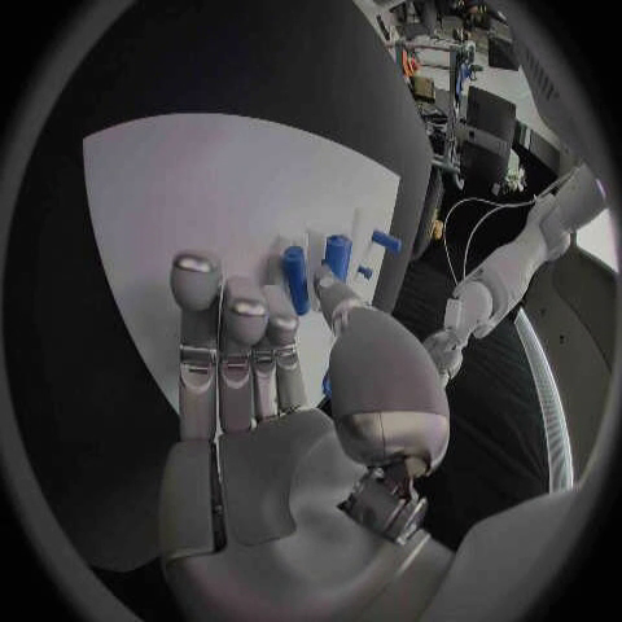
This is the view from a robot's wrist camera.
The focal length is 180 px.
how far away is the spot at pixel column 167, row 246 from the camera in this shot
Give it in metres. 0.074 m, roughly.
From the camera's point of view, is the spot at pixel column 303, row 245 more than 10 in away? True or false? false
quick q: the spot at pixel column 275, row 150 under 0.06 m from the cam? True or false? false
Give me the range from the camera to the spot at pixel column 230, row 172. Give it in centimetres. It's roughly 8.5 cm from the lens.
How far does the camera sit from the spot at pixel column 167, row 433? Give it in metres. 0.111 m.
